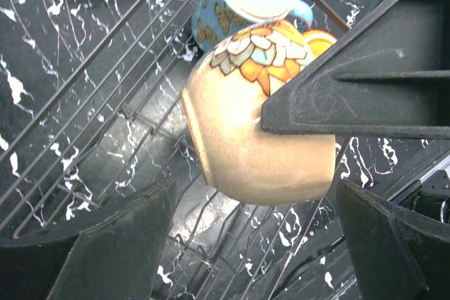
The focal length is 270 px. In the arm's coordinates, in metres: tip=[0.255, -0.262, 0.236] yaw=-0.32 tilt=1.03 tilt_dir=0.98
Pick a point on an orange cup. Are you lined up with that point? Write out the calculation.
Orange cup: pixel (320, 40)
Going straight down, the gripper lands at: (255, 184)
Offset right in the image ≈ 0.164 m
Offset up in the image ≈ 0.196 m
Image right, in the arm's axes = (cos(yaw), sin(yaw)) = (cos(-0.32), sin(-0.32)) = (0.949, -0.315)
Image up, in the arm's axes = (-sin(yaw), cos(yaw)) = (0.315, 0.949)
Move = offset right × image right + offset up × image up = 0.164 × (0.949, -0.315) + 0.196 × (0.315, 0.949) = (0.217, 0.134) m
New position = tip + move = (0.255, -0.262) + (0.217, 0.134) = (0.472, -0.128) m
Distance to move = √(0.217² + 0.134²) = 0.255 m
Lined up (within 0.02 m)? 0.255 ≥ 0.02, so no
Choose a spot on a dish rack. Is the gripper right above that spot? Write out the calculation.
Dish rack: pixel (109, 125)
Going straight down, the gripper lands at: (255, 184)
Offset right in the image ≈ -0.096 m
Offset up in the image ≈ 0.065 m
Image right, in the arm's axes = (cos(yaw), sin(yaw)) = (cos(-0.32), sin(-0.32)) = (0.949, -0.315)
Image up, in the arm's axes = (-sin(yaw), cos(yaw)) = (0.315, 0.949)
Move = offset right × image right + offset up × image up = -0.096 × (0.949, -0.315) + 0.065 × (0.315, 0.949) = (-0.071, 0.092) m
New position = tip + move = (0.255, -0.262) + (-0.071, 0.092) = (0.184, -0.170) m
Distance to move = √((-0.071)² + 0.092²) = 0.116 m
Lined up (within 0.02 m)? 0.116 ≥ 0.02, so no
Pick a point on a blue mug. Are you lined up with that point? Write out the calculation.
Blue mug: pixel (222, 17)
Going straight down, the gripper lands at: (255, 184)
Offset right in the image ≈ 0.006 m (as if seen from straight overhead; perspective puts the point's pixel left of the landing spot)
Offset up in the image ≈ 0.156 m
Image right, in the arm's axes = (cos(yaw), sin(yaw)) = (cos(-0.32), sin(-0.32)) = (0.949, -0.315)
Image up, in the arm's axes = (-sin(yaw), cos(yaw)) = (0.315, 0.949)
Move = offset right × image right + offset up × image up = 0.006 × (0.949, -0.315) + 0.156 × (0.315, 0.949) = (0.055, 0.146) m
New position = tip + move = (0.255, -0.262) + (0.055, 0.146) = (0.310, -0.116) m
Distance to move = √(0.055² + 0.146²) = 0.156 m
Lined up (within 0.02 m)? 0.156 ≥ 0.02, so no
